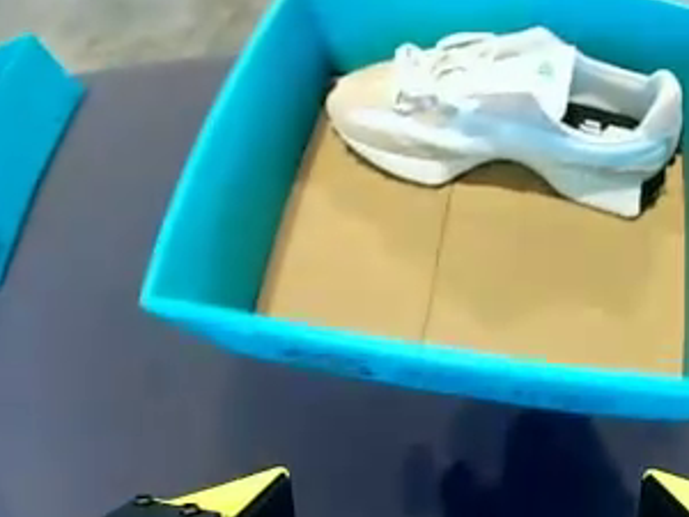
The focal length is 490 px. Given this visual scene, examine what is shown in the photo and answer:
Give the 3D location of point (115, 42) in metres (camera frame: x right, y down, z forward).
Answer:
(-1.183, -1.050, 2.032)

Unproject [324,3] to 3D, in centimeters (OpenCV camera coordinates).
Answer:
(-3.0, -22.8, 39.4)

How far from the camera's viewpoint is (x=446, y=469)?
324mm

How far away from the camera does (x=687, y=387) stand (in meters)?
0.182

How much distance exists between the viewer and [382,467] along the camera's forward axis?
1.105ft

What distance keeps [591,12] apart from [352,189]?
0.252 m

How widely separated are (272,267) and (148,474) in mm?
220

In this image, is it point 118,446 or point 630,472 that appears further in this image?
point 118,446

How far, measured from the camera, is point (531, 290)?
352 millimetres

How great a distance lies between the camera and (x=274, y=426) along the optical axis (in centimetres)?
37.0

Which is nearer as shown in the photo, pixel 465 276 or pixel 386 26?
pixel 465 276

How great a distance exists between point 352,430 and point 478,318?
0.130 metres

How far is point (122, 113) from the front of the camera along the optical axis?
570mm

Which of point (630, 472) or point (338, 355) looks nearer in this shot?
point (338, 355)

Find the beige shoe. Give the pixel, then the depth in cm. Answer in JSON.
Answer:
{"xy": [508, 120], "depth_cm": 30.8}

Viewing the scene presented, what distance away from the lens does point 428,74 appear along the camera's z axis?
0.337 metres

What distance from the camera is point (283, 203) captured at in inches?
17.01

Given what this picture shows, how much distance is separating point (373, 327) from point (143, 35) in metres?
2.195
